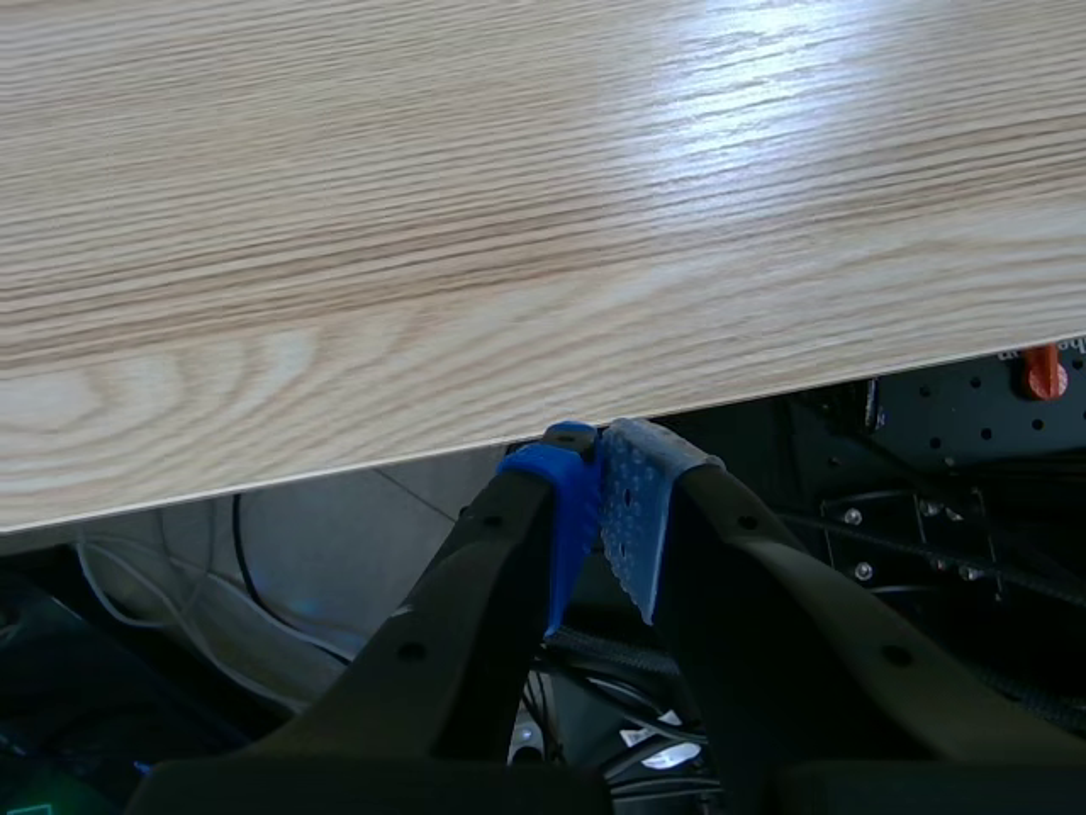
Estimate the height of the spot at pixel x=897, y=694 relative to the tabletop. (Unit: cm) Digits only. 9.6
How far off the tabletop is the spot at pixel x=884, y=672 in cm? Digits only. 9.3
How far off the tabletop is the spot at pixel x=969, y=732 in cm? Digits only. 10.0
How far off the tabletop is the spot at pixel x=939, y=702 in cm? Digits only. 9.7
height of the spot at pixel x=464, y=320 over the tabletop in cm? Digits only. 0.0
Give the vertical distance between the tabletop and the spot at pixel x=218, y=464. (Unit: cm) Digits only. 0.0
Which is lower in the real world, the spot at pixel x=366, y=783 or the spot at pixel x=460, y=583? spot at pixel x=460, y=583
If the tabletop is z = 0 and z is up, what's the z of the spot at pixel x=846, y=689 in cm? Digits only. 9.1
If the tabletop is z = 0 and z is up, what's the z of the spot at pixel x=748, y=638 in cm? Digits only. 7.2
